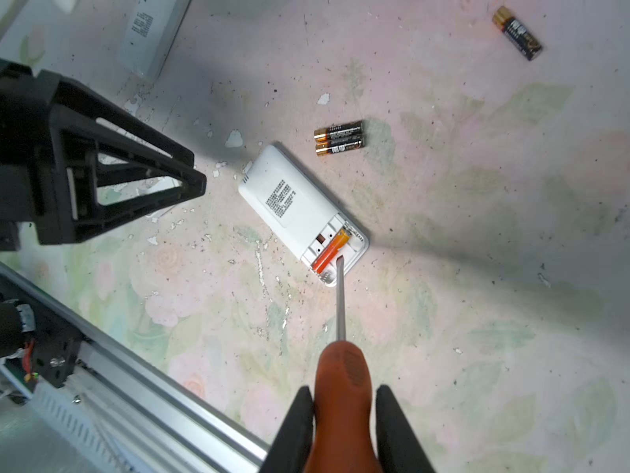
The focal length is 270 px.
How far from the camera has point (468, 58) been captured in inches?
8.15

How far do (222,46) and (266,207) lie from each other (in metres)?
0.179

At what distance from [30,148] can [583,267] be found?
0.327 m

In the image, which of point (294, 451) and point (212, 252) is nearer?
point (294, 451)

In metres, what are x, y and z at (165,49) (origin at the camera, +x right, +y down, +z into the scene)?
(-0.164, -0.195, 0.326)

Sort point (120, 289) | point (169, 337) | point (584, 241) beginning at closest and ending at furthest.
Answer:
point (584, 241), point (169, 337), point (120, 289)

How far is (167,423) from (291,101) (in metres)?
0.344

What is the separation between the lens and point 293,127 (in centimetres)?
26.4

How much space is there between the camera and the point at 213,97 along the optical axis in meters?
0.302

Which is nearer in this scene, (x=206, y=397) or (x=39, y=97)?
(x=39, y=97)

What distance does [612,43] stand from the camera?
17.2 cm

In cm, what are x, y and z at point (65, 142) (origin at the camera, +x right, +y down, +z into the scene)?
(-11.8, -4.1, 14.2)

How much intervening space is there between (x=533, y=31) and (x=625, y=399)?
25.4 cm

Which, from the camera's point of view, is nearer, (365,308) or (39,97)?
(39,97)

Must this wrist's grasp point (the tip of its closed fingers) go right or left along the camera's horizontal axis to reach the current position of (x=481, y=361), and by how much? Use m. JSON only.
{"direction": "right", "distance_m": 0.120}

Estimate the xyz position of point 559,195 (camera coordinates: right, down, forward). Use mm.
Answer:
(178, -28, 177)

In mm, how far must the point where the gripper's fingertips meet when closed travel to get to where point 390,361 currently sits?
142

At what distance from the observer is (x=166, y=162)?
0.176 meters

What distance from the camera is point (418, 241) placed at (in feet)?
0.697

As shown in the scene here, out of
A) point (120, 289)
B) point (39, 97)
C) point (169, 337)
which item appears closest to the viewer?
point (39, 97)

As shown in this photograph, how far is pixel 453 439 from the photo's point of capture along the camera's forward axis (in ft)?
0.632

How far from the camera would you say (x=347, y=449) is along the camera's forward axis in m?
0.067

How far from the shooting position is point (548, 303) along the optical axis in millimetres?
175

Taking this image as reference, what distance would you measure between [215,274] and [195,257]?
31mm

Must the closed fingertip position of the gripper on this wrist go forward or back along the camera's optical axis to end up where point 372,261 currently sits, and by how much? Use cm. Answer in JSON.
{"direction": "forward", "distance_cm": 13.4}

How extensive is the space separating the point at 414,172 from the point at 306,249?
11.0cm

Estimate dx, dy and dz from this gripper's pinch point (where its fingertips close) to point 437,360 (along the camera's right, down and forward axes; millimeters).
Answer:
(90, 39, 109)
